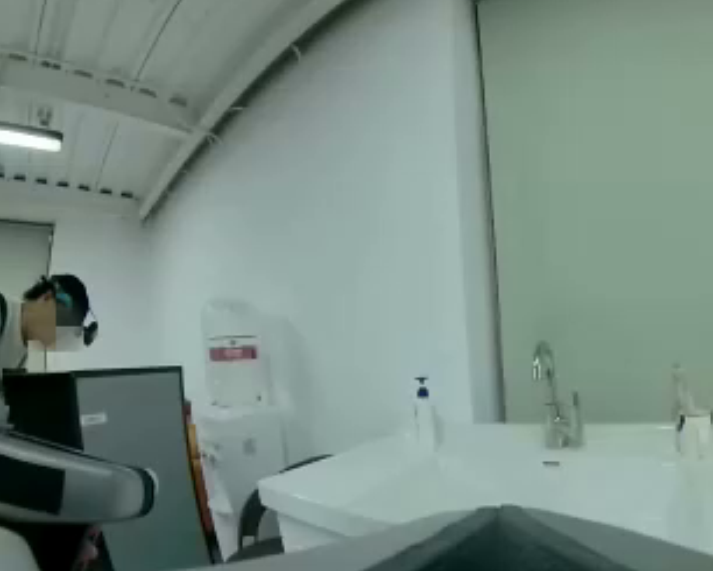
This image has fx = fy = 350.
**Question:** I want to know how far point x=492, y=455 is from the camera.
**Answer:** 0.73 meters

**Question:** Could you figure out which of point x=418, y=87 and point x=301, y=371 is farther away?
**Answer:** Point x=301, y=371

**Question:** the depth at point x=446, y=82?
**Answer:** 1.10 meters

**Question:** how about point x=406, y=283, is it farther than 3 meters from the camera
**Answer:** No

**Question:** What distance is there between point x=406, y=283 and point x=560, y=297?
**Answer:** 0.47 meters

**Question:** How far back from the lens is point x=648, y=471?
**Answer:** 0.45 meters

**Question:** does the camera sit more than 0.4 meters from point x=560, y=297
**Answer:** Yes

